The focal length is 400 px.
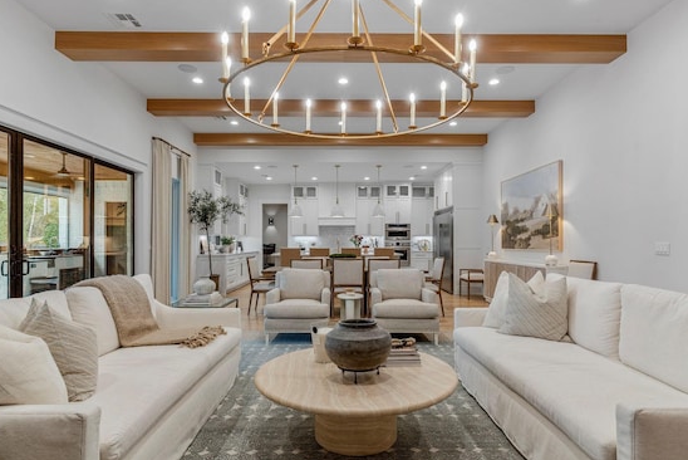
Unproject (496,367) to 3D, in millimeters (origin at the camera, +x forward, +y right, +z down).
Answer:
(2446, 958, 864)

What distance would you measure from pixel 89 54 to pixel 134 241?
2590 mm

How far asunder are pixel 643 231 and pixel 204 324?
13.5 feet

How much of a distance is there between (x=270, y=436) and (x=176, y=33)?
370 centimetres

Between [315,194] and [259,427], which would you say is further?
[315,194]

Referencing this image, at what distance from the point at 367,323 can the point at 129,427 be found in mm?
1232

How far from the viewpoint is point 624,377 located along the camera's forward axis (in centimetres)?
204

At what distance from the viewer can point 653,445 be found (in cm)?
130

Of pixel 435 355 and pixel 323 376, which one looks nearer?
pixel 323 376

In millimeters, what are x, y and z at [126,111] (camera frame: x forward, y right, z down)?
(5206, -2827, -1536)

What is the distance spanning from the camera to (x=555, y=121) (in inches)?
211

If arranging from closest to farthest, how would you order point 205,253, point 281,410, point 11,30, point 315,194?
point 281,410 < point 11,30 < point 205,253 < point 315,194

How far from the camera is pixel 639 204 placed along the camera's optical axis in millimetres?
3796

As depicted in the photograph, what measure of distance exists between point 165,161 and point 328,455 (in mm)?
5393

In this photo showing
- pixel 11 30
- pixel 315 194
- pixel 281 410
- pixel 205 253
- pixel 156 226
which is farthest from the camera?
pixel 315 194

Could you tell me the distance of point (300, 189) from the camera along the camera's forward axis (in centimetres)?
1112

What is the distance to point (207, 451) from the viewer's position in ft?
7.14

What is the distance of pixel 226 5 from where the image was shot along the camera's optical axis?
3.44 meters

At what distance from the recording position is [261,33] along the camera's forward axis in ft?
12.8

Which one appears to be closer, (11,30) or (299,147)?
(11,30)

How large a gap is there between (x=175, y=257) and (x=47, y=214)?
3075mm

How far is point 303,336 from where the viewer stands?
16.4ft

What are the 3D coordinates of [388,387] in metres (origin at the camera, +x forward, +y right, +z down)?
(2.06, 0.24, 0.83)
